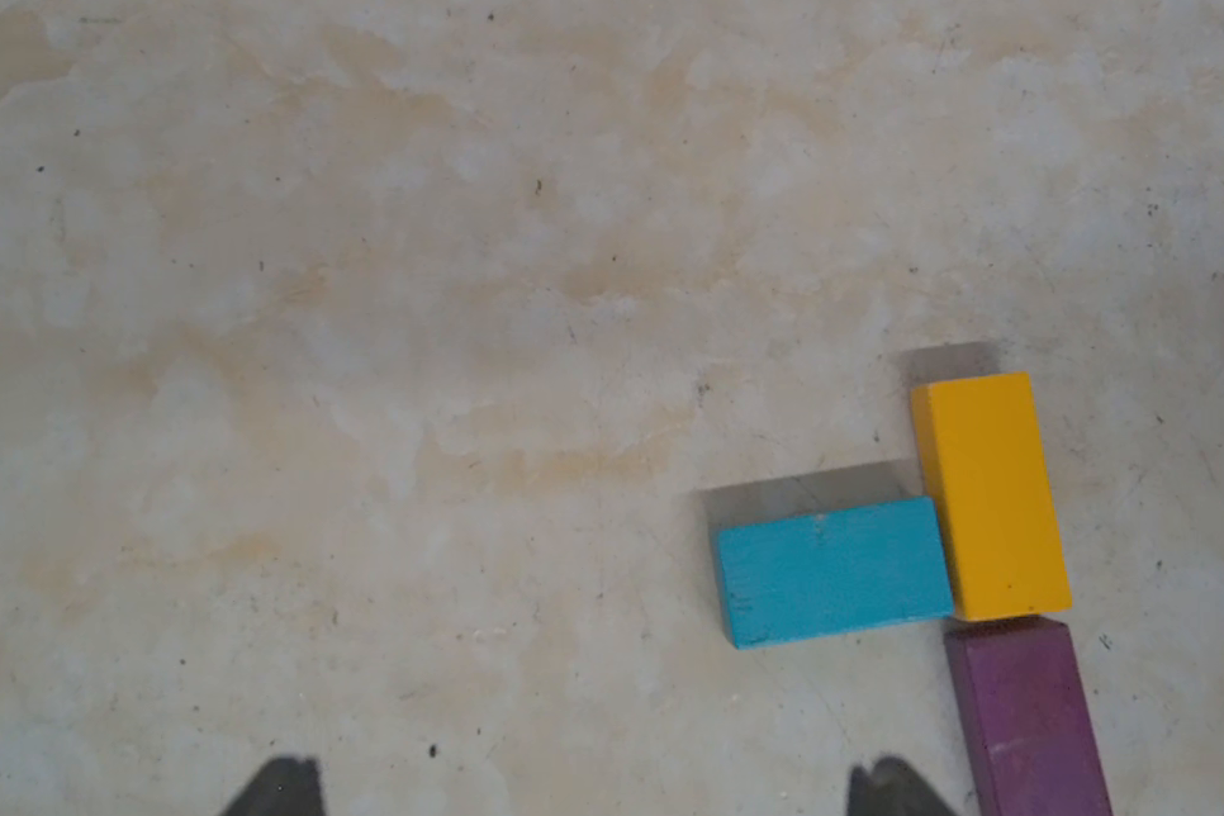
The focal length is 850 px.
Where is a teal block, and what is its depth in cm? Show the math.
Location: (815, 577)
Endpoints: (721, 591), (942, 555)
Apparent size = sqrt((942 - 721)^2 + (591 - 555)^2) = 224 px
Actual size: about 5.9 cm
Distance = focal length * actual size / apparent size = 850 * 5.9 / 224 = 22.4 cm
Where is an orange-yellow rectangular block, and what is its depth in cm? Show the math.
Location: (976, 418)
Endpoints: (938, 508), (1048, 487)
Apparent size = sqrt((1048 - 938)^2 + (508 - 487)^2) = 112 px
Actual size: about 3.0 cm
Distance = focal length * actual size / apparent size = 850 * 3.0 / 112 = 22.8 cm
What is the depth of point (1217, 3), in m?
0.271
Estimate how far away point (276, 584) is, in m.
0.239
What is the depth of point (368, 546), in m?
0.241
